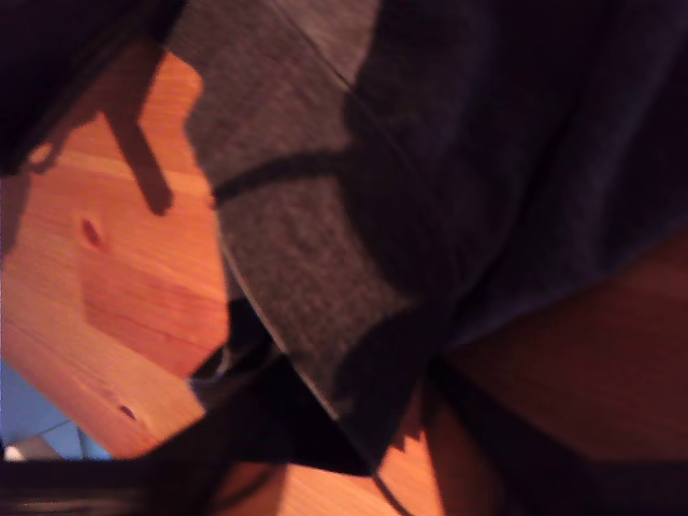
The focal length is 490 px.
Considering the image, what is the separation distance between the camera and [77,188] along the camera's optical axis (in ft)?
0.806

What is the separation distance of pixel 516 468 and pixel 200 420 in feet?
0.182

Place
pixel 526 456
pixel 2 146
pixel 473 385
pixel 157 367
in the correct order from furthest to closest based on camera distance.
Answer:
pixel 157 367 → pixel 2 146 → pixel 473 385 → pixel 526 456

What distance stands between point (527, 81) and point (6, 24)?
0.463ft

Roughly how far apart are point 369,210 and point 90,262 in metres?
0.204

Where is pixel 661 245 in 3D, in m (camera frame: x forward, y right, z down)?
(0.095, 0.060, -0.002)

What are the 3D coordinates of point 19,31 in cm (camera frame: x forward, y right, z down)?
(14.1, -9.6, -6.6)

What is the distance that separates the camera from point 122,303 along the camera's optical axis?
245 mm

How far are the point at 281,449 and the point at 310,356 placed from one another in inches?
0.83

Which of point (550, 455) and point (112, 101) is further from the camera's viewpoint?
point (112, 101)

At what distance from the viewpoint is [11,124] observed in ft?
0.537

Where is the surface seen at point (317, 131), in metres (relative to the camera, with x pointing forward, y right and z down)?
(0.116, -0.008, -0.030)

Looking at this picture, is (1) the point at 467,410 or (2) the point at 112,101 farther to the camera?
(2) the point at 112,101

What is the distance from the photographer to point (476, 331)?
11.3cm

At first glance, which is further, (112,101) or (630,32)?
(112,101)

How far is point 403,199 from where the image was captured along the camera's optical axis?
10.7 cm

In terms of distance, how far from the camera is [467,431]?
0.296 ft

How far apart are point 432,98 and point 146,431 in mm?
236

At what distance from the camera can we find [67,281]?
0.283 metres

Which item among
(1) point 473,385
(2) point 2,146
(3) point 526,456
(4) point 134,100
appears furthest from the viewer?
(4) point 134,100

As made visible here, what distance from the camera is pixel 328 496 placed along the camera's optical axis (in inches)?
6.99

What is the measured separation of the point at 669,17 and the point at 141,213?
196 mm

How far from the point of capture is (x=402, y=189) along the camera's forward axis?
0.351 ft
